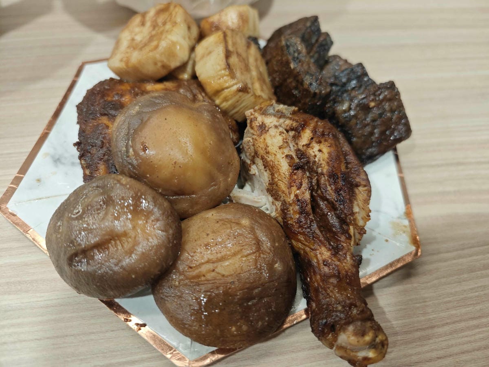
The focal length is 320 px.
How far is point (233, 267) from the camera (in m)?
0.121
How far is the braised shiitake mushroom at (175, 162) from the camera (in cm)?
15.5
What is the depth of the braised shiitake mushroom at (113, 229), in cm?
14.0
